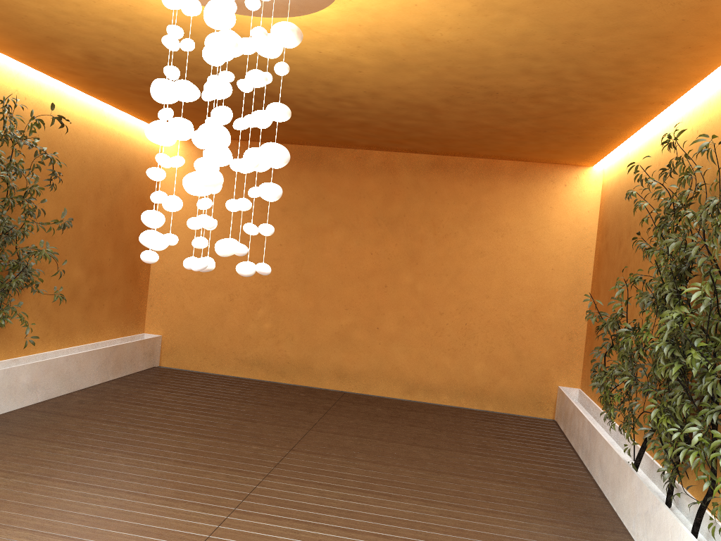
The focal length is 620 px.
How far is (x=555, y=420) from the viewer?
7279 mm

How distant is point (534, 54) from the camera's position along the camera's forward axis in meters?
3.87

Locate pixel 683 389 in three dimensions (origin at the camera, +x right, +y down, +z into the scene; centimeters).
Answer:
(174, 64, 336)

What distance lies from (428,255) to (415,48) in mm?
3843

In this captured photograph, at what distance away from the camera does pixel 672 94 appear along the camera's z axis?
14.3 feet

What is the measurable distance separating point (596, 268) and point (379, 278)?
8.27 feet

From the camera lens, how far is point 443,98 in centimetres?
506

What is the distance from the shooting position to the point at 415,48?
398 cm

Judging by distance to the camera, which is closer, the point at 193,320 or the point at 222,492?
the point at 222,492

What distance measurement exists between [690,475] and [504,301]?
371 centimetres

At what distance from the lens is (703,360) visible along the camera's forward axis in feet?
10.0

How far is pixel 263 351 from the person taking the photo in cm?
792

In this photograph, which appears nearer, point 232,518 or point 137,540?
point 137,540

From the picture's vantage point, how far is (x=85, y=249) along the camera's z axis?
6700 millimetres

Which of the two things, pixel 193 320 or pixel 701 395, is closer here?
pixel 701 395

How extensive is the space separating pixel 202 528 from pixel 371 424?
287 cm

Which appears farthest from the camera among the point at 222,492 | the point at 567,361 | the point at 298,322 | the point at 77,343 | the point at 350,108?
the point at 298,322

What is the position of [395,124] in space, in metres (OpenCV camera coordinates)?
(0.34, -1.44, 6.16)

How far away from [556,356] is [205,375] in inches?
168

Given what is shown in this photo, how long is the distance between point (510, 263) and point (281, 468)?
3960 millimetres

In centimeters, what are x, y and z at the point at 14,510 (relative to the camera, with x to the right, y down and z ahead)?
(-196, 136, 354)

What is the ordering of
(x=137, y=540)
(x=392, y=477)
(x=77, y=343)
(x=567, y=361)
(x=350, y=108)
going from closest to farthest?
(x=137, y=540)
(x=392, y=477)
(x=350, y=108)
(x=77, y=343)
(x=567, y=361)

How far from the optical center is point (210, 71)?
4.98 meters
